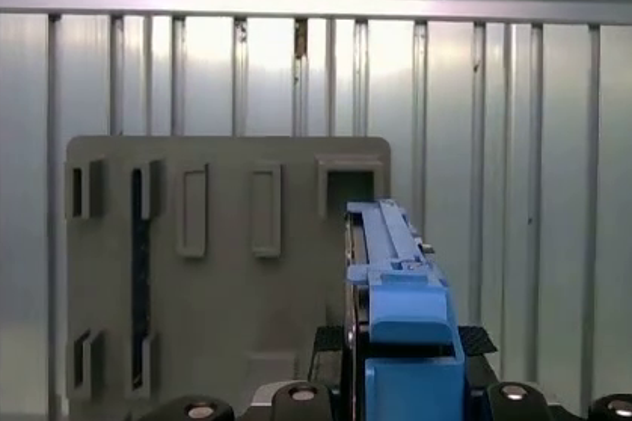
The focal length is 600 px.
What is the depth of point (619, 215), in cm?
41.3
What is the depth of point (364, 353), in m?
0.134
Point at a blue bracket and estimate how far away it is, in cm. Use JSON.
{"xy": [414, 388], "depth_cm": 12.7}
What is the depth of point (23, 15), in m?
0.385
